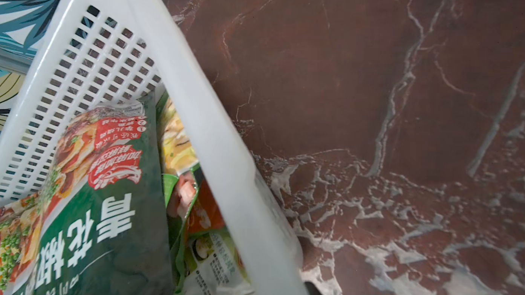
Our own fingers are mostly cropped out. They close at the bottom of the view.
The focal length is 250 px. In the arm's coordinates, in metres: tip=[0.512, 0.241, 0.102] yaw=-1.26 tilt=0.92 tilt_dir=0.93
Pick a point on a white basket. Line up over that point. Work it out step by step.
White basket: pixel (95, 63)
Spot straight below the gripper: (310, 263)
Error right in the image: about -0.152 m
Error up in the image: about 0.148 m
Image right, in the arm's axes = (cos(yaw), sin(yaw)) = (cos(-1.26), sin(-1.26)) = (0.306, -0.952)
Image up, in the arm's axes = (-sin(yaw), cos(yaw)) = (0.952, 0.306)
Move = error right * image right + error up * image up = -0.152 * (0.306, -0.952) + 0.148 * (0.952, 0.306) = (0.094, 0.190) m
New position = tip + move = (0.512, 0.241) + (0.094, 0.190) = (0.606, 0.431) m
Length of the move = sqrt(0.094^2 + 0.190^2) = 0.212 m
Lined up before moving (within 0.02 m)? 0.212 >= 0.02, so no
